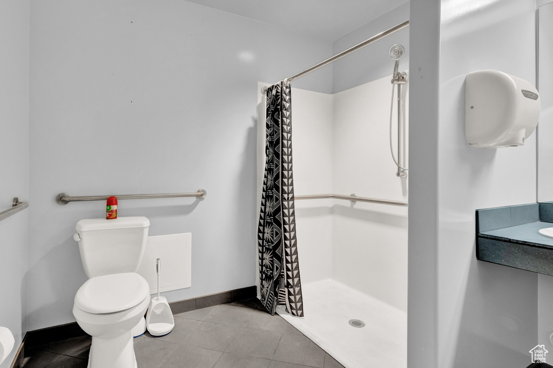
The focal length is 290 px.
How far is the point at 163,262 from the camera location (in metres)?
2.17

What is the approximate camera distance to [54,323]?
6.07 feet

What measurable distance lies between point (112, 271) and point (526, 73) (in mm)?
2526

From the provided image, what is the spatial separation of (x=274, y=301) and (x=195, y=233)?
2.69 ft

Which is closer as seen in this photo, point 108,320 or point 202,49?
point 108,320

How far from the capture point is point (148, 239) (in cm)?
211

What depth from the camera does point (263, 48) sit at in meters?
2.57

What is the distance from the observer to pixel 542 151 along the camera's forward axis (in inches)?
56.1

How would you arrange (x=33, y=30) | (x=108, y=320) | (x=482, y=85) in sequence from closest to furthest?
(x=482, y=85)
(x=108, y=320)
(x=33, y=30)

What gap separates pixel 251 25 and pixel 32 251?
2.32 m

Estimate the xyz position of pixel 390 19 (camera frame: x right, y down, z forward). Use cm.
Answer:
(95, -138, 240)

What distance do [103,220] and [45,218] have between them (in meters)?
0.34

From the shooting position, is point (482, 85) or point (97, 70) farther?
point (97, 70)

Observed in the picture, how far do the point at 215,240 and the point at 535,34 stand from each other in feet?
7.74

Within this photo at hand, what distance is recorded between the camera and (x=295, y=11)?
239 centimetres

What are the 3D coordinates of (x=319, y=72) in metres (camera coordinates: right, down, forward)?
(0.44, -1.14, 2.92)

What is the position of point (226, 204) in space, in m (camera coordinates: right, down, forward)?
(-0.42, 0.17, 2.43)

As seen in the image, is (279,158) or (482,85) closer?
(482,85)

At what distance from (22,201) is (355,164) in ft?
7.89

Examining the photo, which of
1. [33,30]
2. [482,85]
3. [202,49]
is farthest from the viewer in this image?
[202,49]

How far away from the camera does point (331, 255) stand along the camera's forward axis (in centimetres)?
292

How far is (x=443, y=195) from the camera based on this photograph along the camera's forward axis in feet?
3.34

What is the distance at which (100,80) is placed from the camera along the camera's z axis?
195cm
